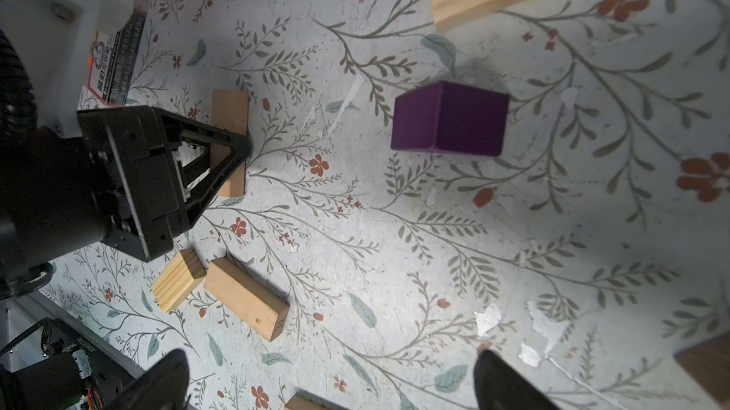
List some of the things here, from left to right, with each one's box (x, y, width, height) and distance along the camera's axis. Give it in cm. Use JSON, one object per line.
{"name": "wooden block", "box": [204, 258, 85, 83], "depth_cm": 21.2}
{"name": "purple cube", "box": [391, 81, 118, 75], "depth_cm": 13.2}

